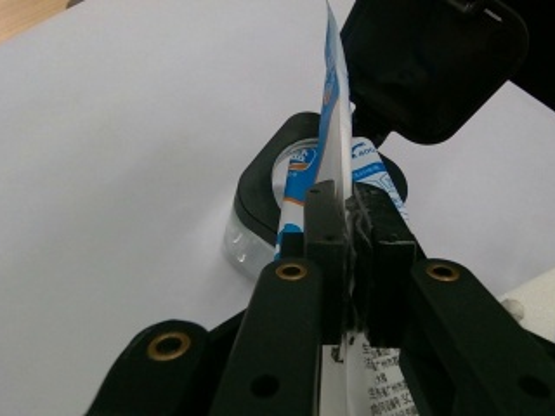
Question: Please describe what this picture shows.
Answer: A black gripper holds a thin white and blue packet above an open, clear container with a black rim and lid, which stands on a pale surface.

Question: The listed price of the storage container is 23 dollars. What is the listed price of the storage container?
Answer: 23 dollars

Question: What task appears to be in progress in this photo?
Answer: The gripper appears to be placing a packet into an open container or taking one out of it.

Question: How far is the lidded container at column 257, row 215 from me, looking through this camera?
Answer: 16.6 cm.

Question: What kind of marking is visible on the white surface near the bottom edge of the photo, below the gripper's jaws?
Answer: The white surface bears rows of small, dark printed characters.

